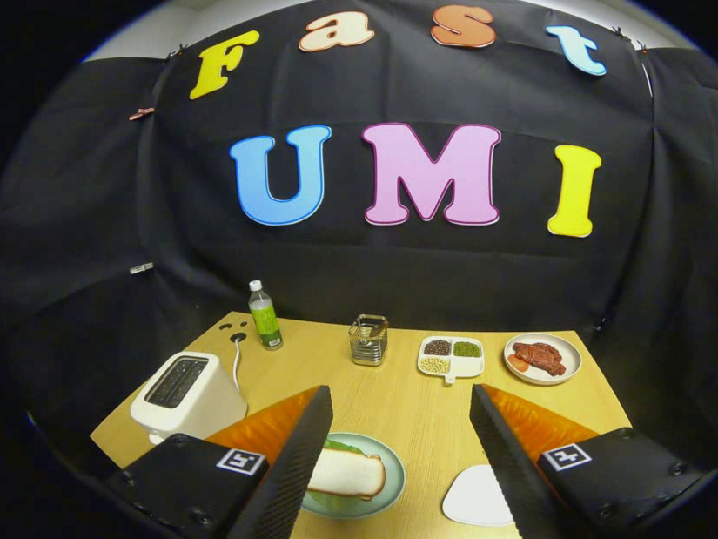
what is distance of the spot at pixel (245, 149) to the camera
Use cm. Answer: approximately 75.4 cm
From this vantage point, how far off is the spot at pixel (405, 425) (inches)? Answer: approximately 18.1 in
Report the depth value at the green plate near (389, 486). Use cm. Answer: approximately 31.5 cm
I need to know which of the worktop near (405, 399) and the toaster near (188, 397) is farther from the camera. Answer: the worktop
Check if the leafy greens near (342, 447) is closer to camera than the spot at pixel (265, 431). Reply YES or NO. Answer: NO
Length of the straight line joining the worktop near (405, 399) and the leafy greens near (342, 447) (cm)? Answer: approximately 19.3 cm
